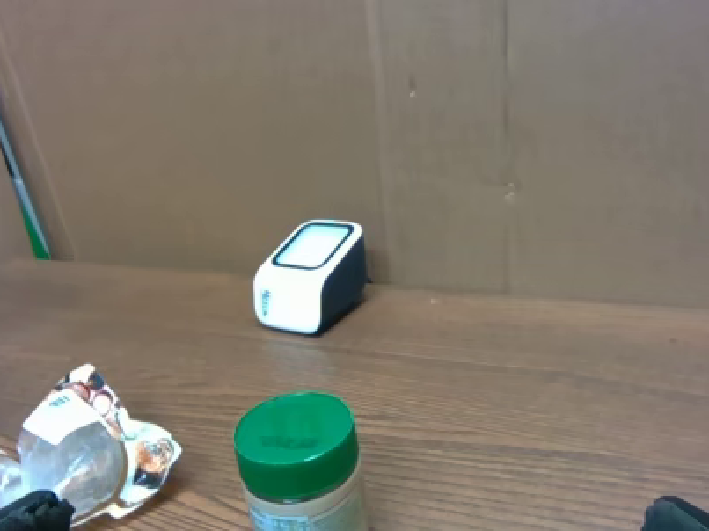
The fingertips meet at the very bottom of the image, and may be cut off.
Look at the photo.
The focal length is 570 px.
Left or right: where is the green-lidded jar at pixel 294,433 relative to the jaws?
Answer: The green-lidded jar at pixel 294,433? left.
Tool tip moves 13 centimetres along its heading. Still short of the green-lidded jar at pixel 294,433 afterwards? True or false?
Answer: true
